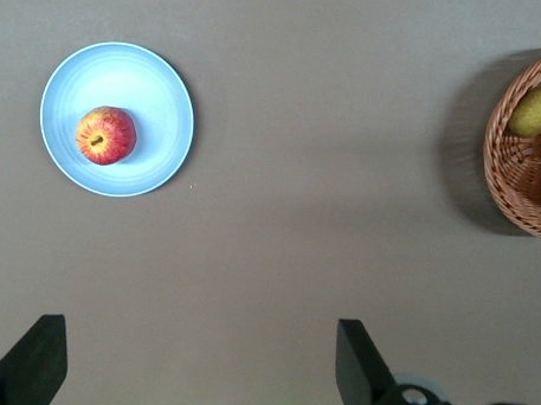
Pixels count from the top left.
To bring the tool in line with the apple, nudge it left.
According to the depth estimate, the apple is 553 mm from the camera.
